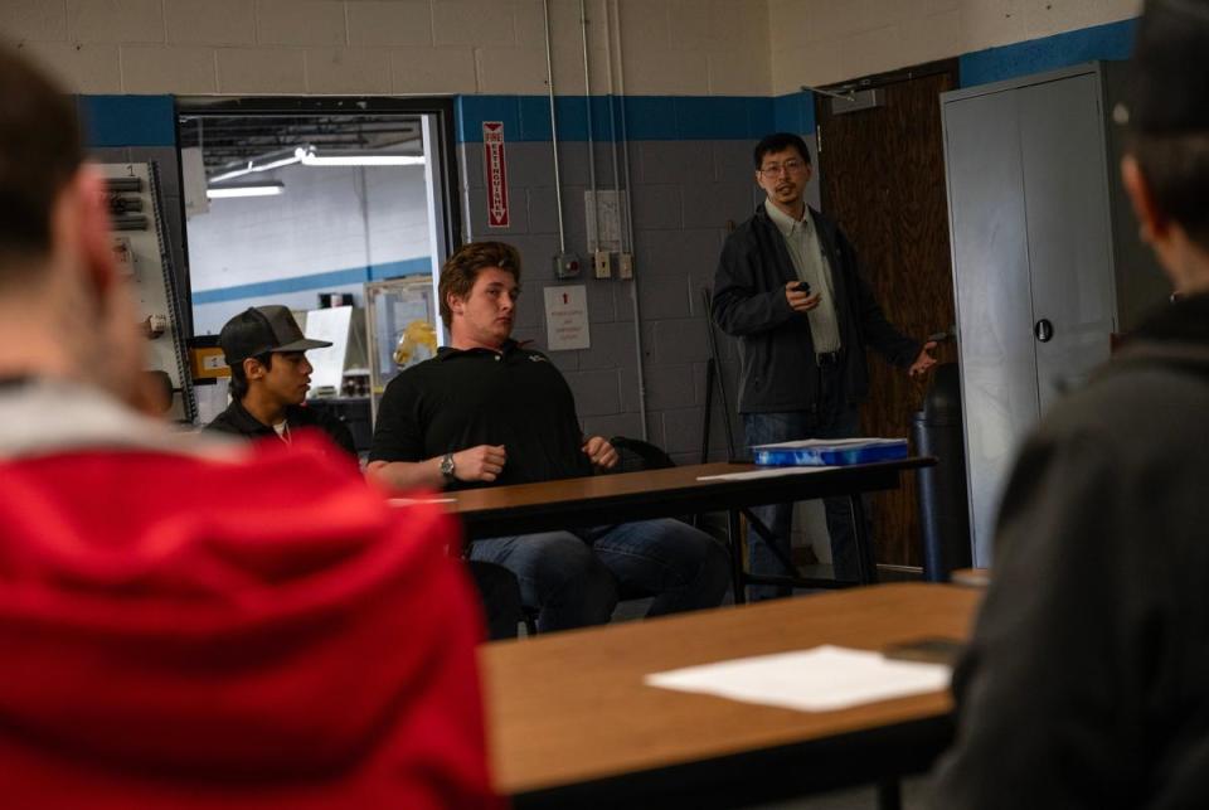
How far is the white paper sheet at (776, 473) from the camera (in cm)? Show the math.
Edges: (697, 481), (838, 466)
Physical size ≈ 32.0 cm
Apparent size = √((838 − 697)² + (481 − 466)²) = 142 px
Focal length ≈ 1620 px
Depth = focal length × physical size ÷ apparent size = 1620 × 32.0 ÷ 142 = 365.1 cm
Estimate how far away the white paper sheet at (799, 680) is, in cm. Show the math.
Edges: (667, 689), (945, 664)
Physical size ≈ 27.2 cm
Apparent size = √((945 − 667)² + (689 − 664)²) = 279 px
Depth = focal length × physical size ÷ apparent size = 1620 × 27.2 ÷ 279 = 157.9 cm
